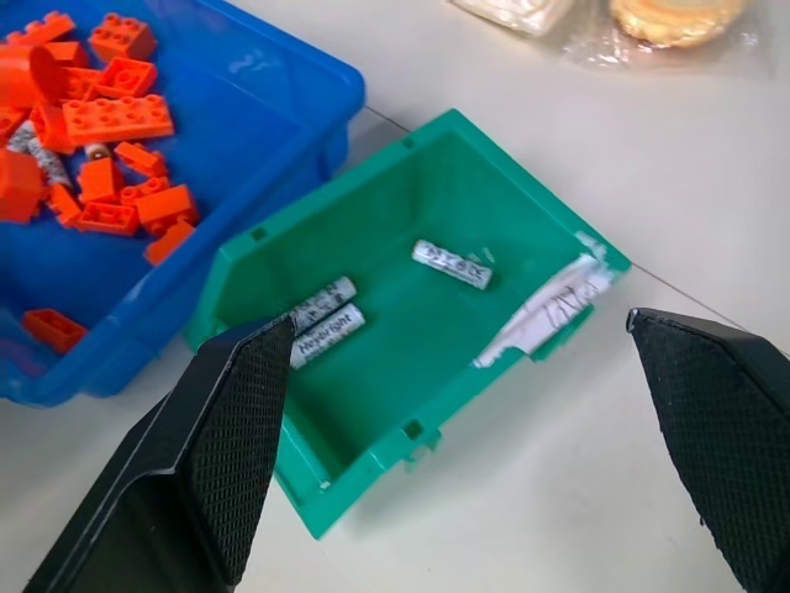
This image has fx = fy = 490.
The orange block at 127,117: which way does the silvery battery at 341,290 have to move to get there, right or left? Answer in JSON.

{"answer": "left"}

To get to the silvery battery at 341,290 in this view, which way must the white battery at 475,274 slide, left or right? Answer in JSON.

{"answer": "left"}

The silvery battery at 341,290 stays where it is. Does the orange block at 127,117 need to move up or down in the image to get there? Answer in JSON.

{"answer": "down"}

The white battery at 475,274 is the goal: which vertical direction on screen gets the orange block at 127,117 there? Answer in JSON.

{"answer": "down"}

